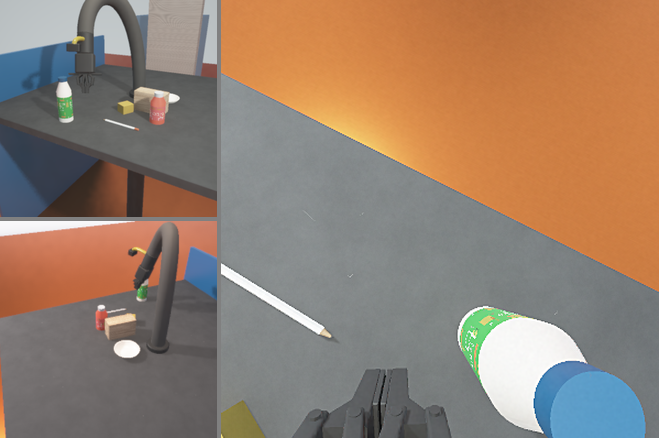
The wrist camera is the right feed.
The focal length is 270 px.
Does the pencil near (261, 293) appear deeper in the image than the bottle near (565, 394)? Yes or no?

Yes.

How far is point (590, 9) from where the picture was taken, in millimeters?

1304 mm.

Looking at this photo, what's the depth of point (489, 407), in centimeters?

21.1 cm.

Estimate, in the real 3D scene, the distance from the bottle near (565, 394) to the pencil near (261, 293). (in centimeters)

23.8 cm.

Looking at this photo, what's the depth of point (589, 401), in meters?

0.079 m.

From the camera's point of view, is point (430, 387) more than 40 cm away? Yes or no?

No.

